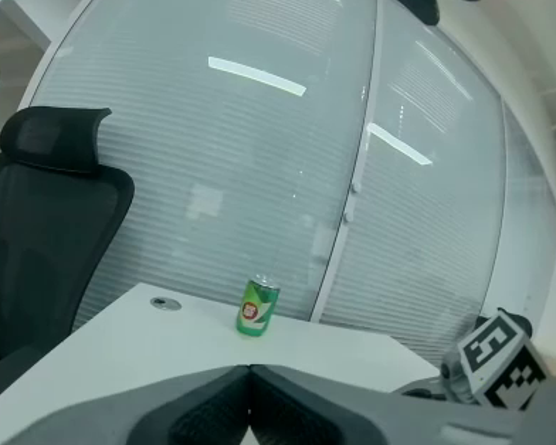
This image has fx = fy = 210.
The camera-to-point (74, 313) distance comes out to 0.292 metres.
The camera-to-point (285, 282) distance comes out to 0.613 metres.
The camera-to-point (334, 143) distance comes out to 0.665 metres.
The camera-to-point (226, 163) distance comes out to 0.577 metres.
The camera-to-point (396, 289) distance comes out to 0.727 metres.
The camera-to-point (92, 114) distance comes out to 0.367 metres.
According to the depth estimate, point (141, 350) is 0.211 metres from the camera.
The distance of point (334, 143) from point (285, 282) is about 0.451 metres.
